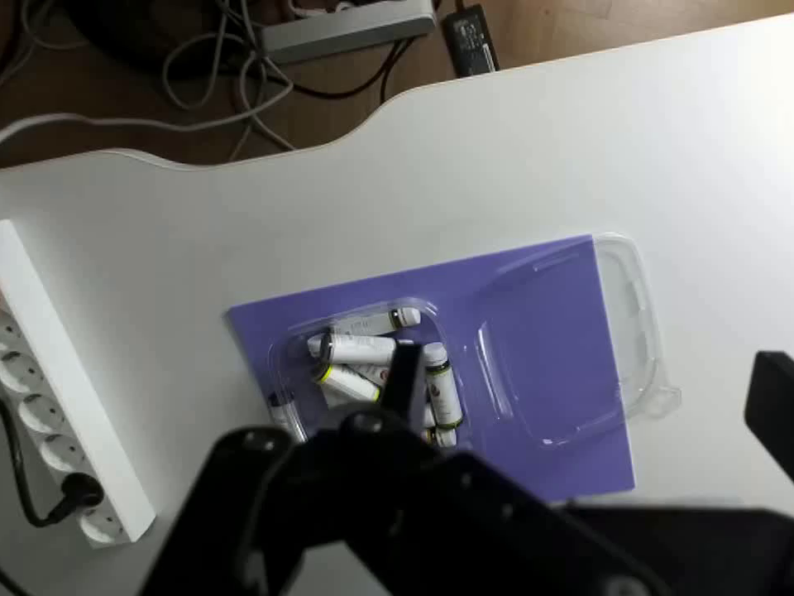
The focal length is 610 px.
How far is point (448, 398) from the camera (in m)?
0.545
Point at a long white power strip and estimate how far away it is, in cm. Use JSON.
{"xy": [19, 332], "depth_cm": 52.9}
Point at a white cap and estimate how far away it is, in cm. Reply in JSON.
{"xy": [437, 353], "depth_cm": 53.3}
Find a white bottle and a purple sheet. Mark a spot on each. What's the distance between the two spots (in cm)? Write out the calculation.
White bottle: at (379, 324), depth ≈ 51.9 cm
Purple sheet: at (518, 321), depth ≈ 53.9 cm
Offset across the image ≈ 12.1 cm
Depth offset = 53.9 - 51.9 = 2.0 cm
Distance = √(offset across the image² + depth offset²) = √(12.1² + 2.0²) = 12.3 cm
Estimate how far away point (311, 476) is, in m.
0.110
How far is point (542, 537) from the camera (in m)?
0.079
